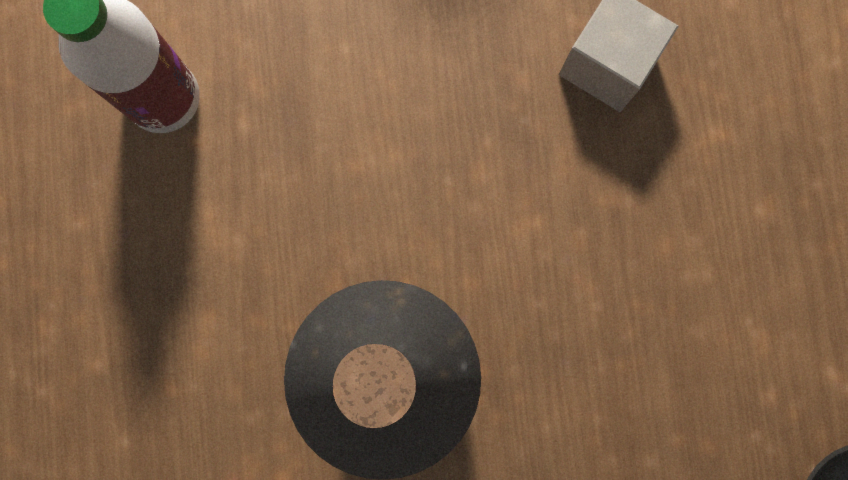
<question>I need to know which is nearer the camera, the surface at (267,38) or the bottle @ (124,61).</question>
<answer>the bottle @ (124,61)</answer>
<question>I need to know which is nearer the camera, the surface at (64,45) or the block @ (617,51).</question>
<answer>the surface at (64,45)</answer>
<question>I need to know which is nearer the camera, the surface at (143,31) or the surface at (369,77).</question>
<answer>the surface at (143,31)</answer>
<question>For this image, determine the depth of the surface at (404,275).</question>
<answer>650 mm</answer>
<question>camera to the surface at (152,16) distance pls</question>
<answer>671 mm</answer>
<question>What's the camera's distance to the surface at (649,22)?</question>
<answer>608 mm</answer>
